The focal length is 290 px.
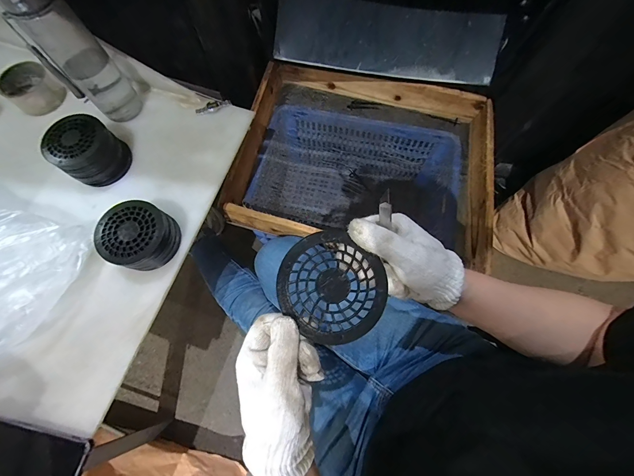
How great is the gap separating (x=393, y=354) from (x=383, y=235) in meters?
0.26

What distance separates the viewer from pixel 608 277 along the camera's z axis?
0.65 metres

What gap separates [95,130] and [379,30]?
60.2 cm

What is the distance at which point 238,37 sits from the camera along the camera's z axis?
1.973 ft

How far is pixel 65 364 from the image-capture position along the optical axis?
15.99 inches

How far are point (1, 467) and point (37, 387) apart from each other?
184mm

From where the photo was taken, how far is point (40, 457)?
1.586ft

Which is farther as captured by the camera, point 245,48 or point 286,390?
point 245,48

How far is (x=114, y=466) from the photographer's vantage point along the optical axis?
1.949 ft

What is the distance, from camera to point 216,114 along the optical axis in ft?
1.77

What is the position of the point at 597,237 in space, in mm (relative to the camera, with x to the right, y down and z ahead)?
(581, 0, 596)

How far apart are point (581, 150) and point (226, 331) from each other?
0.92 meters

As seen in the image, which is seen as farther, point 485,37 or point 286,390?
point 485,37

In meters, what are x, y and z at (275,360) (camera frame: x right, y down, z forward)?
(-0.034, 0.098, 0.231)

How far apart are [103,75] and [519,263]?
3.463 feet

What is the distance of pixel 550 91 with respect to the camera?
63.1 centimetres

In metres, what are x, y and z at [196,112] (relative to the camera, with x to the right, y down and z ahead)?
(-0.229, -0.238, 0.548)

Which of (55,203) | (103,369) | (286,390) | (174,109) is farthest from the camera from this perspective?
(174,109)

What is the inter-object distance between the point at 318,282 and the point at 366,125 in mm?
579

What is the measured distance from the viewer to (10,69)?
53.3 centimetres

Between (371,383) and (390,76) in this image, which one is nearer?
(371,383)

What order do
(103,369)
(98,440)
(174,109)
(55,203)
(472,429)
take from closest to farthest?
(472,429), (103,369), (55,203), (174,109), (98,440)

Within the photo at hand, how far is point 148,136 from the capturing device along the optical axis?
543mm
